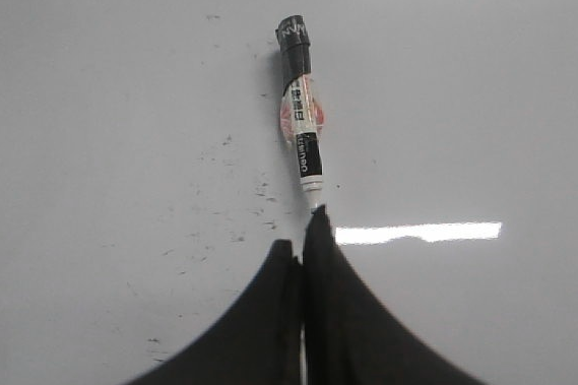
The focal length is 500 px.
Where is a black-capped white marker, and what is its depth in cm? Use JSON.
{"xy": [301, 113], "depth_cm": 32.2}
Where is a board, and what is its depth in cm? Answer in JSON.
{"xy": [103, 91], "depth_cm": 34.8}
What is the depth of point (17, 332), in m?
0.318
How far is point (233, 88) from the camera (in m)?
0.351
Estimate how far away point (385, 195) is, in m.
0.338
